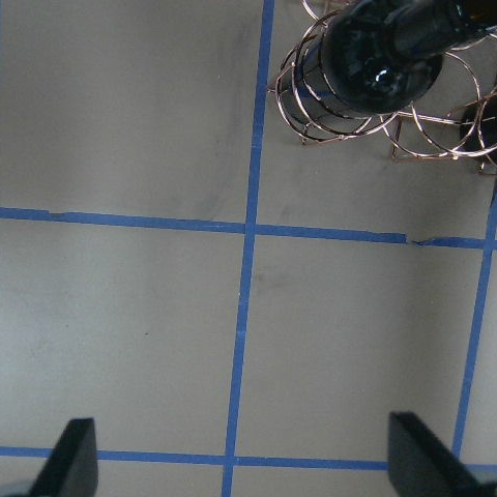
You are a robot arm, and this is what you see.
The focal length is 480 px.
Relative to the gripper's fingertips, the basket at (435, 134) is positioned eight inches right, five inches up and twelve inches forward.
